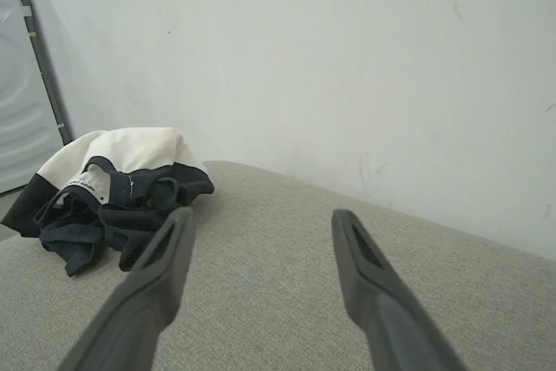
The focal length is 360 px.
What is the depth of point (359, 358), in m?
0.245
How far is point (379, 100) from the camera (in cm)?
54.7
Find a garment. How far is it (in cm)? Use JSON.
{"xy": [123, 161], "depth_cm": 41.9}
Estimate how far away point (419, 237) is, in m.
0.387
